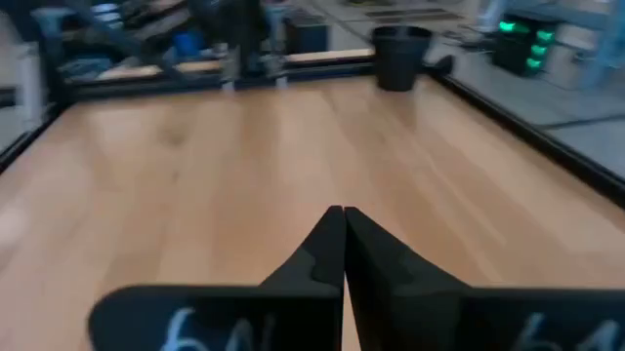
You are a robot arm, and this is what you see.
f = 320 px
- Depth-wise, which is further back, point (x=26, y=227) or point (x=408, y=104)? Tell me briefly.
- That would be point (x=408, y=104).
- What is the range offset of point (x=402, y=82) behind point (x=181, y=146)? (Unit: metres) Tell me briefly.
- 0.161 m farther.
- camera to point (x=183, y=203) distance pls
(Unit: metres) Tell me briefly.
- Roughly 0.380 m.
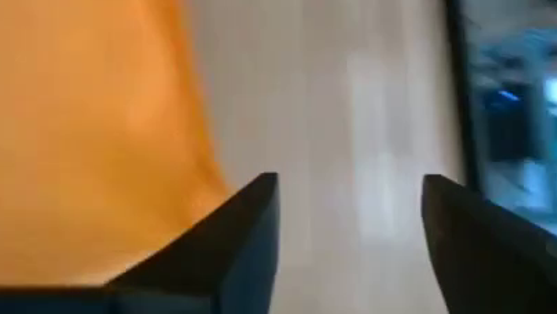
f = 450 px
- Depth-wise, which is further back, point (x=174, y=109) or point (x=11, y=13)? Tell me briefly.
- That would be point (x=174, y=109).
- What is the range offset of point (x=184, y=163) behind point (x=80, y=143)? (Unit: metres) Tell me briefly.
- 0.032 m farther.
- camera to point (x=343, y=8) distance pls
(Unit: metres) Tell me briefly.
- Roughly 0.298 m.
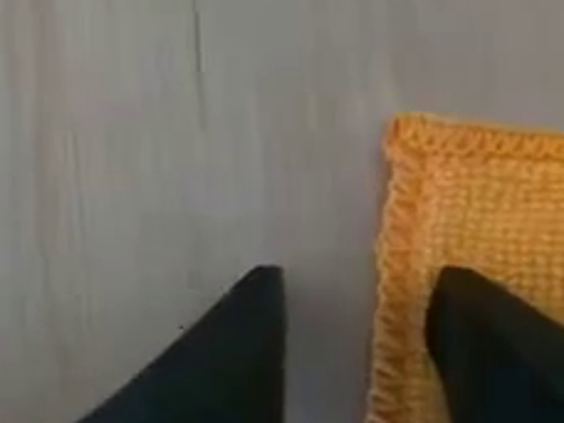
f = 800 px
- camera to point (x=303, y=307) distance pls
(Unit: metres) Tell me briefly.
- Roughly 0.113 m.
